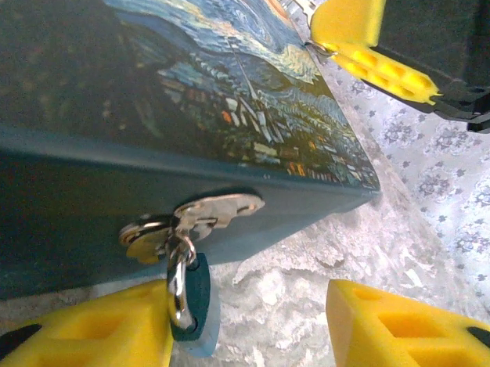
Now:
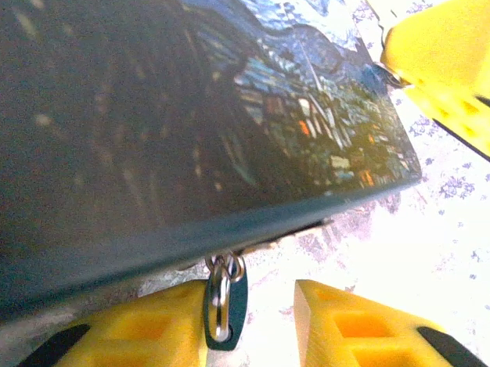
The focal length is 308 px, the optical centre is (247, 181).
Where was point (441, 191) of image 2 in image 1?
[421, 190]
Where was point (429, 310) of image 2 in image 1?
[417, 288]
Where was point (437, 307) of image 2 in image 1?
[425, 286]
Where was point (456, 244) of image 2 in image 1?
[441, 238]
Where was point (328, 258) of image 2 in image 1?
[318, 237]
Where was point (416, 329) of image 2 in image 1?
on the gripper
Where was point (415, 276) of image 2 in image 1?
[401, 259]
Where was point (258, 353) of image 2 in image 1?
[268, 301]
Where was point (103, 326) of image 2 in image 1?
on the gripper
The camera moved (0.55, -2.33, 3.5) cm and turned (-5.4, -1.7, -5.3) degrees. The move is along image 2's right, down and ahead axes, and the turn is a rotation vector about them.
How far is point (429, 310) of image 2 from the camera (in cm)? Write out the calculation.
Same point in image 1: (417, 288)
Lens distortion: small
With the camera's turn undone = (417, 288) rotated by (5.4, 1.7, 5.3) degrees = (415, 273)
Disparity in y = 273 - 310 = -37 px
Pixels from centre = 273 - 181 = 92 px
Depth = (focal length * move down - pixels from centre * move ahead) / disparity = (308 * (-2.33) - 92 * 3.5) / (-37) = (-717.64 - 322) / (-37) = -1039.64 / (-37) = 28.1 cm
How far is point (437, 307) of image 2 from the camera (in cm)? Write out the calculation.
Same point in image 1: (425, 286)
Lens distortion: small
With the camera's turn undone = (425, 286) rotated by (5.4, 1.7, 5.3) degrees = (423, 272)
Disparity in y = 272 - 307 = -35 px
Pixels from centre = 272 - 181 = 91 px
Depth = (focal length * move down - pixels from centre * move ahead) / disparity = (308 * (-2.33) - 91 * 3.5) / (-35) = (-717.64 - 318.5) / (-35) = -1036.14 / (-35) = 29.6 cm
